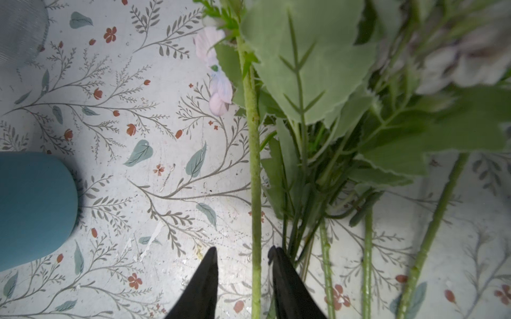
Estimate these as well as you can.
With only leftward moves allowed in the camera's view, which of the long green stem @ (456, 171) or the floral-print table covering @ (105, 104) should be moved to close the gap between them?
The long green stem.

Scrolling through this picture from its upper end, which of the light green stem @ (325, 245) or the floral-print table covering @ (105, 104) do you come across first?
The floral-print table covering.

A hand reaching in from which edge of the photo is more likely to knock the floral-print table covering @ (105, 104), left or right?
Left.

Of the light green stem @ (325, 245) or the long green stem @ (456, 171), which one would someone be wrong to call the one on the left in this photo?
The long green stem.

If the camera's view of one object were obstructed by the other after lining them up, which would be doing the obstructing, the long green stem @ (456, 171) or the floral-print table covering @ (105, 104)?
The long green stem.

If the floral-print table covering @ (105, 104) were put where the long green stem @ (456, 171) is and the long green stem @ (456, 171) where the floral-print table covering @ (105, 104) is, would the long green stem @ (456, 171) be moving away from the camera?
Yes.

